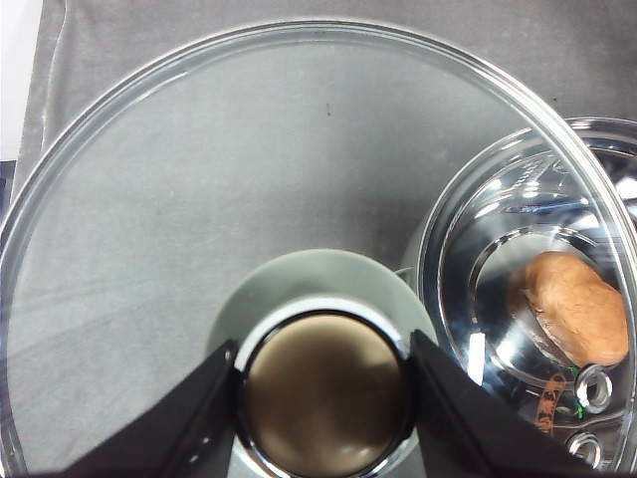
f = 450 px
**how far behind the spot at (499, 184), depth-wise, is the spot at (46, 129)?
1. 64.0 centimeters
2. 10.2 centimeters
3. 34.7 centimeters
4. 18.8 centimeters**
4.

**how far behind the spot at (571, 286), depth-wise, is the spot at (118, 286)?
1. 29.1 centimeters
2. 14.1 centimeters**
2.

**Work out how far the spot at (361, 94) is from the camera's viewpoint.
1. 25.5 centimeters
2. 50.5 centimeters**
2.

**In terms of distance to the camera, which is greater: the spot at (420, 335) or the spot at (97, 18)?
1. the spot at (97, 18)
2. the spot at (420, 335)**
1.

